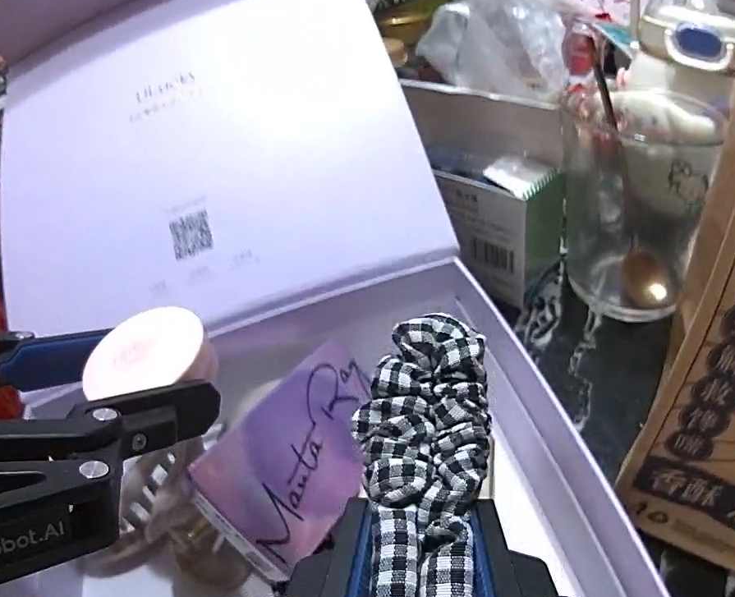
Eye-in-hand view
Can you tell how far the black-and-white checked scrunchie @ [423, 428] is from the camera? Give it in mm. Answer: 119 mm
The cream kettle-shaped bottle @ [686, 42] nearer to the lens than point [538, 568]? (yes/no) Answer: no
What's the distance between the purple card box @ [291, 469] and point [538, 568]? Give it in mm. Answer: 102 mm
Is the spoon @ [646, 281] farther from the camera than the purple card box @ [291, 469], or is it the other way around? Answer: the spoon
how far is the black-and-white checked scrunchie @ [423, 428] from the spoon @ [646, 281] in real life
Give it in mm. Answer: 191 mm
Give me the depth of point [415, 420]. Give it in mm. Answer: 120 mm
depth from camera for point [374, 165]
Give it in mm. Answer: 224 mm
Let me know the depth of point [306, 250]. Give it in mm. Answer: 217 mm
